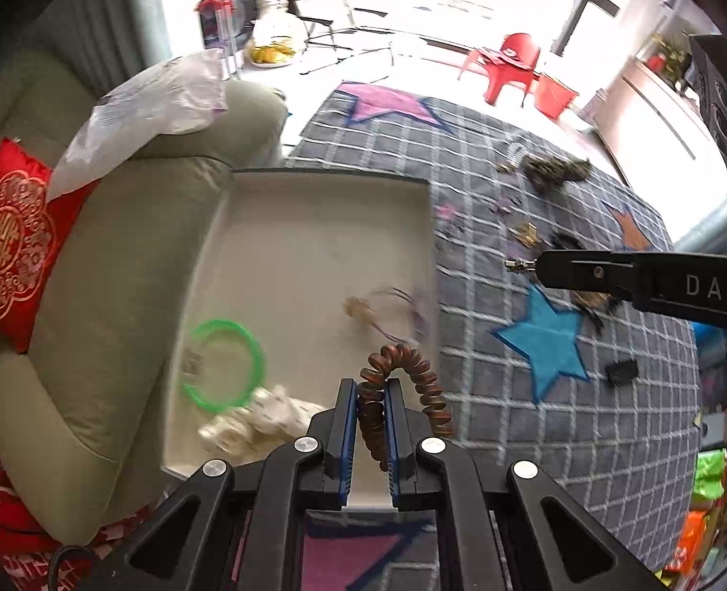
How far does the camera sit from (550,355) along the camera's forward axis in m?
0.258

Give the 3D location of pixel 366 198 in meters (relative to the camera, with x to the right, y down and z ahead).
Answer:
(0.003, -0.102, 0.300)

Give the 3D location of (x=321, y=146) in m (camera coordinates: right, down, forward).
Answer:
(-0.054, -0.190, 0.344)

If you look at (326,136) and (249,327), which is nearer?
(249,327)

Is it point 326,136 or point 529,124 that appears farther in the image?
point 529,124

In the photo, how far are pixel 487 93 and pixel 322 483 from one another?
2.093 metres

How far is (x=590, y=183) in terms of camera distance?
399 mm

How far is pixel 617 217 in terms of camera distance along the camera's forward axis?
0.373 meters

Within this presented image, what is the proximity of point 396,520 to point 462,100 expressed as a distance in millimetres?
1959

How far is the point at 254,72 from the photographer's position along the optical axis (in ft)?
4.833

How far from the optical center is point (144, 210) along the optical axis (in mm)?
391

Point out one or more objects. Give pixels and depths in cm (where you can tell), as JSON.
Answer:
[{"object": "bed", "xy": [537, 416], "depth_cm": 23.2}, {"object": "brown coil hair tie", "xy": [407, 382]}, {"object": "bangle", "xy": [226, 363]}, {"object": "sofa", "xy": [127, 252], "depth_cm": 36.3}, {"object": "tray", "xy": [320, 213], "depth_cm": 29.4}]

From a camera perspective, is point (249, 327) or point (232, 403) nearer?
point (232, 403)

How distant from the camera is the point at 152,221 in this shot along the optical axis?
1.265 feet

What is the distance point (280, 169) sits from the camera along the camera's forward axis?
28.1 centimetres

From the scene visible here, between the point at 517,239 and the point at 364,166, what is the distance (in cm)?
20.1

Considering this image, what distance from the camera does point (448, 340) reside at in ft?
0.840

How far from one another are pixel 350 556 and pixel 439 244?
30.5cm
